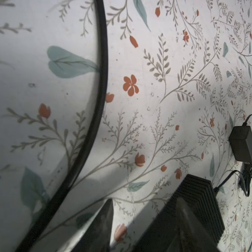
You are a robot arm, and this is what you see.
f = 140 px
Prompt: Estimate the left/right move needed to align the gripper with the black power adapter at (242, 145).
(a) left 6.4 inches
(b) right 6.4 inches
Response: (b)

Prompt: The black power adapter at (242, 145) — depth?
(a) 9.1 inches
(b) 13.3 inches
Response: (a)

